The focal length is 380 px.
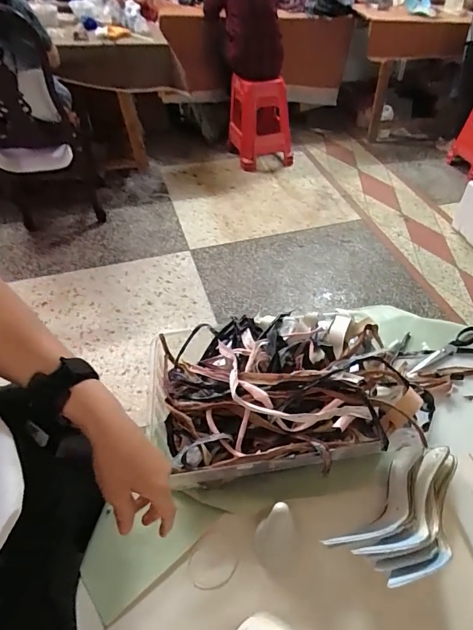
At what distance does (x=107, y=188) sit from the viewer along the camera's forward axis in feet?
7.96

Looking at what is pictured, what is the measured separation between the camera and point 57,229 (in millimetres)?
2236

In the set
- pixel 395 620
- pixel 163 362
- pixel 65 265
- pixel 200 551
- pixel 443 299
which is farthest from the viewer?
pixel 65 265

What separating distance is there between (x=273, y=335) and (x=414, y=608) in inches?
16.74

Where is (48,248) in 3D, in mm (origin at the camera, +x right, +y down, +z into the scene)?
(-874, -305, 2062)

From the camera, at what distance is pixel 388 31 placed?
7.487 ft

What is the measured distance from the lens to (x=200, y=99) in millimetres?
2619

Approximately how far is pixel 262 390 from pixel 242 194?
80.86 inches

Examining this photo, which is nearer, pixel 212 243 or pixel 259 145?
pixel 212 243

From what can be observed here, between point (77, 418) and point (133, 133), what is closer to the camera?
point (77, 418)

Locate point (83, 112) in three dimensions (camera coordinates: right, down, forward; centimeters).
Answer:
(-78.0, -107.4, 232.4)

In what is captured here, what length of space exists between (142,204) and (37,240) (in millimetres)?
561

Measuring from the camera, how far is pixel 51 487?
44.9cm

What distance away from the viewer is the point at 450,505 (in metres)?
0.49

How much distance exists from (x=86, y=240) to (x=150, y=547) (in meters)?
1.89

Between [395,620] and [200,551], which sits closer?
[395,620]

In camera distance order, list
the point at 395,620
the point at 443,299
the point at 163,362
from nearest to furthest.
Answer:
the point at 395,620 → the point at 163,362 → the point at 443,299

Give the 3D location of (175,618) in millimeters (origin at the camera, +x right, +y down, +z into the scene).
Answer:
(-71, 377, 454)

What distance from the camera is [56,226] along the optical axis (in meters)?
2.23

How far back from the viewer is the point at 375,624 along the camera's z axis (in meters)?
0.41

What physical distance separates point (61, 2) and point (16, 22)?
34.58 inches

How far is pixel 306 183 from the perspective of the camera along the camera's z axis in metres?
2.46

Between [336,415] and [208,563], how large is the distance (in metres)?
0.26
